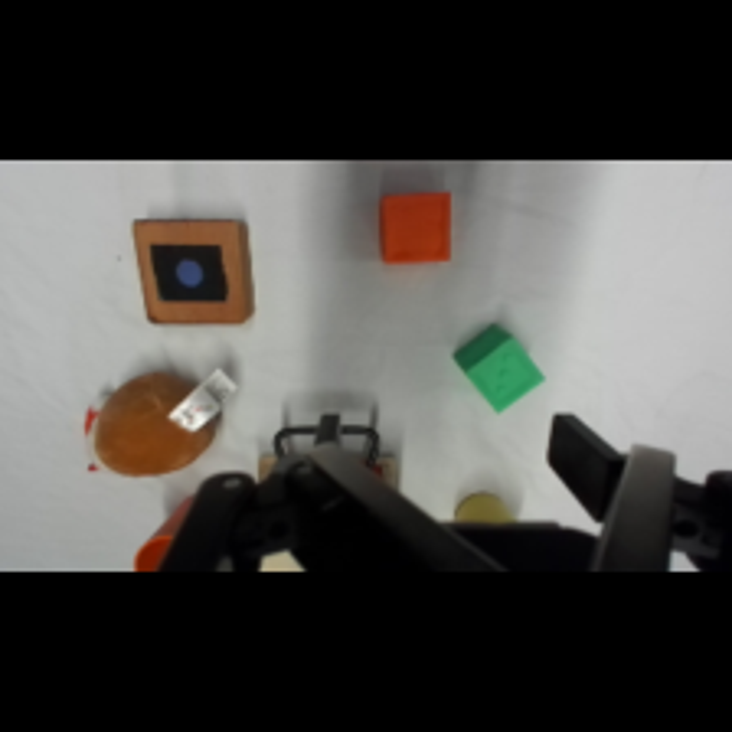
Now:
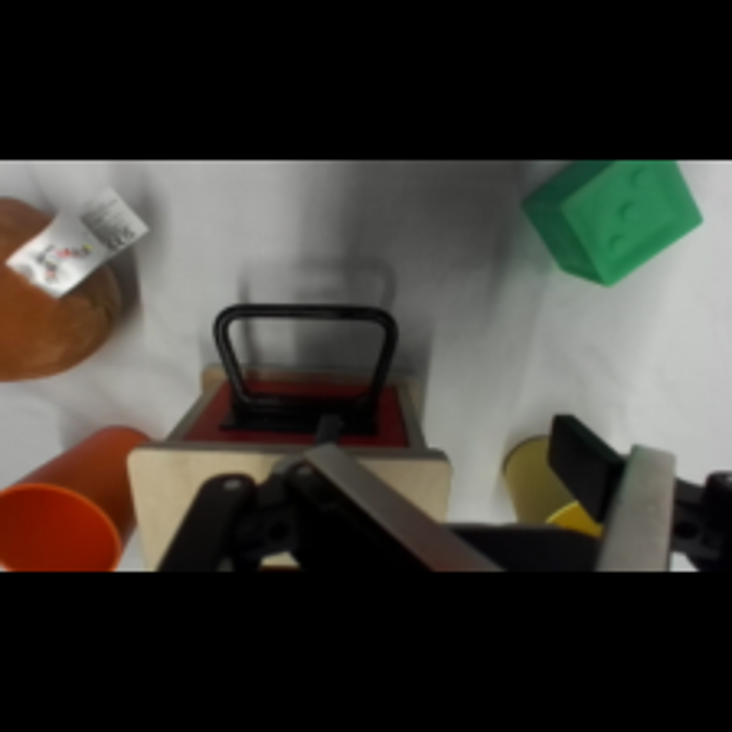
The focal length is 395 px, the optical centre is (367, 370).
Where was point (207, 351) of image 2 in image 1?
[263, 446]
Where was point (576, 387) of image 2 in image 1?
[498, 461]
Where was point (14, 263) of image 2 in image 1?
[172, 416]
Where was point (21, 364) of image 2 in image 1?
[168, 468]
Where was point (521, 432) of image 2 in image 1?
[465, 491]
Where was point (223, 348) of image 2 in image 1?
[279, 453]
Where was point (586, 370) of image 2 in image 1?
[503, 451]
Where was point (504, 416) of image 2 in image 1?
[454, 481]
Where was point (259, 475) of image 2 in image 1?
hidden
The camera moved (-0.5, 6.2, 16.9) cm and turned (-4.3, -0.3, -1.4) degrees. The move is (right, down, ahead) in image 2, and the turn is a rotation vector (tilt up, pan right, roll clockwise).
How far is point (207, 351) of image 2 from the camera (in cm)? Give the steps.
Match in image 1: (263, 446)
Lens distortion: small
Corrected for the turn = (263, 446) rotated by (4.3, 0.3, 1.4) degrees = (265, 413)
Parallax in y = 413 - 351 = 62 px
Pixels from centre = 413 - 370 = 43 px
Depth = (focal length · move down - pixels from centre · move ahead) / parallax = (395 · 6.2 - 43 · 16.9) / 62 = (2449 - 726.7) / 62 = 1722.3 / 62 = 27.8 cm
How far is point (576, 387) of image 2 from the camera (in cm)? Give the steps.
Match in image 1: (498, 461)
Lens distortion: small
Corrected for the turn = (498, 461) rotated by (4.3, 0.3, 1.4) degrees = (496, 434)
Parallax in x = 496 - 576 = -80 px
Pixels from centre = 496 - 367 = 129 px
Depth = (focal length · move right - pixels from centre · move ahead) / parallax = (395 · (-0.5) - 129 · 16.9) / (-80) = (-197.5 - 2180.1) / (-80) = -2377.6 / (-80) = 29.7 cm
